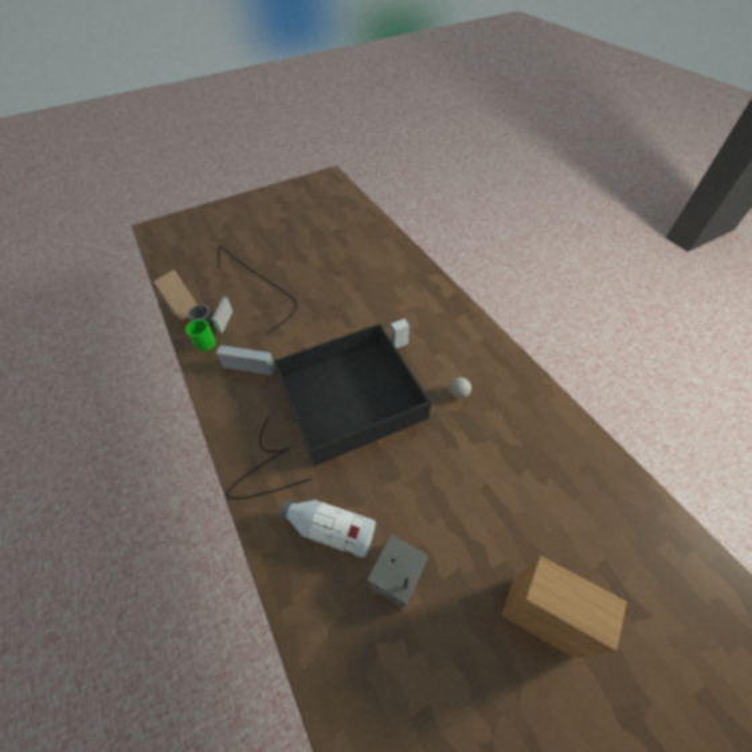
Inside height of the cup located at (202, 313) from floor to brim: 4 centimeters
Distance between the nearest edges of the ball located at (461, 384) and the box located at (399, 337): 15 centimeters
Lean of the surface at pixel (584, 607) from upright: 90°
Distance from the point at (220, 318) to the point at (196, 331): 6 centimeters
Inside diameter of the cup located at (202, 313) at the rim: 4 centimeters
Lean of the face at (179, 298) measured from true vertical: 22°
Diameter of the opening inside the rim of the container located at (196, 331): 4 centimeters
